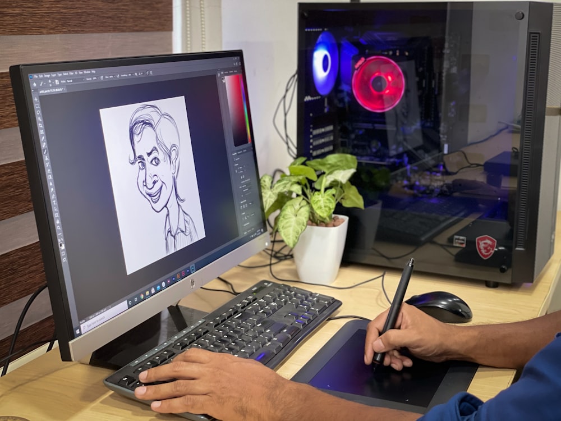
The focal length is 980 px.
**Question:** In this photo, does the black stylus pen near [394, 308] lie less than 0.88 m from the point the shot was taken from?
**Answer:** nope

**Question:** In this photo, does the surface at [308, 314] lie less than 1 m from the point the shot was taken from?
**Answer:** nope

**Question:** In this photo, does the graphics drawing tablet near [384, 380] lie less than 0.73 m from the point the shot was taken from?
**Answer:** nope

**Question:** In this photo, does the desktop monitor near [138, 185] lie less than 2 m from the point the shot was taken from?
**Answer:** yep

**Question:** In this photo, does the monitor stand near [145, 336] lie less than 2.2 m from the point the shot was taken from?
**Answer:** yep

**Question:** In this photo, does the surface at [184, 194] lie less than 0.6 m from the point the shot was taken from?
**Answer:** nope

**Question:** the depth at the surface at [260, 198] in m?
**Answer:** 1.47 m

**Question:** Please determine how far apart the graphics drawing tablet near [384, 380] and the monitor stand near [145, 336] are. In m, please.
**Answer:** 0.32 m

